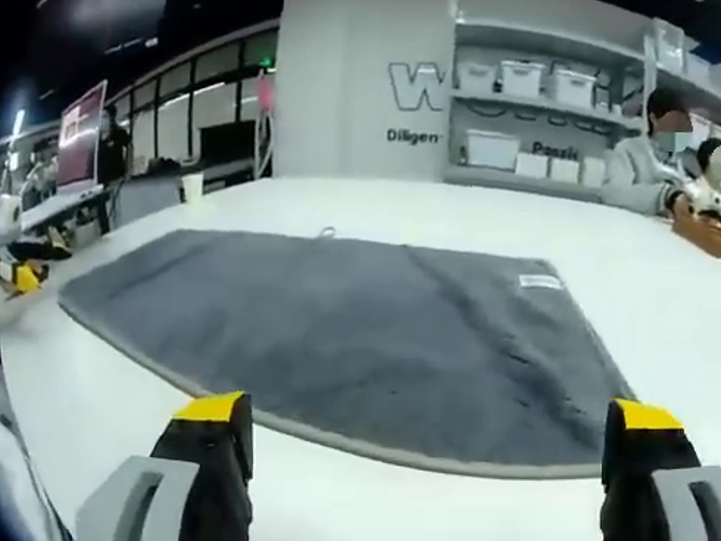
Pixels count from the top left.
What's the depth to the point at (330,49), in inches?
91.0 in

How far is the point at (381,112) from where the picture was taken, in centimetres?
254.0 cm

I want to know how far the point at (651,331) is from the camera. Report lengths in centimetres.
23.2 cm

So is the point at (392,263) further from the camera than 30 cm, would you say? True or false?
True

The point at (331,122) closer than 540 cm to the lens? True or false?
True

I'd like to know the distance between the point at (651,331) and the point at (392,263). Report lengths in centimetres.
34.0 cm

